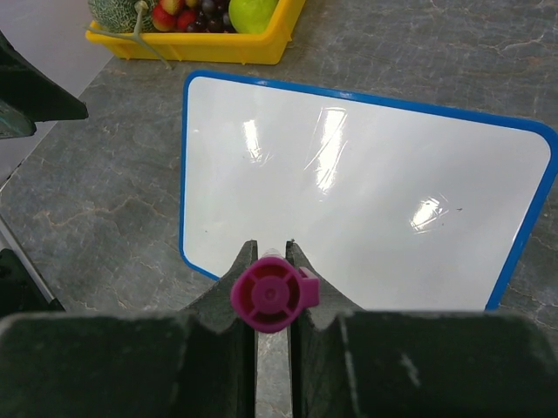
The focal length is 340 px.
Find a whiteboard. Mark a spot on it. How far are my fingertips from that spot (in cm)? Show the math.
Where the fingertips would meet: at (272, 251), depth: about 14.9 cm
Whiteboard: at (410, 200), depth: about 24.3 cm
Forward = object depth - fingertip depth = 24.3 - 14.9 = 9.4 cm
Right of the fingertips: about 9.7 cm
Down from the fingertips: about -2.5 cm
Distance = sqrt(forward^2 + right^2 + down^2) = sqrt(9.4^2 + 9.7^2 + (-2.5)^2) = 13.7 cm
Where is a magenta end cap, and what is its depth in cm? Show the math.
Position in the image: (270, 295)
Edges: (253, 263), (294, 319)
Span in the image = sqrt((294 - 253)^2 + (319 - 263)^2) = 69 px
Actual span: about 1.6 cm
Distance from the camera = focal length * actual span / span in the image = 340 * 1.6 / 69 = 7.9 cm
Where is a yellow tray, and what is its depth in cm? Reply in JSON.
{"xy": [262, 48], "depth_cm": 45.1}
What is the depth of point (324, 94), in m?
0.256
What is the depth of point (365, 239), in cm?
26.9
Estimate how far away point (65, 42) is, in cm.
63.6
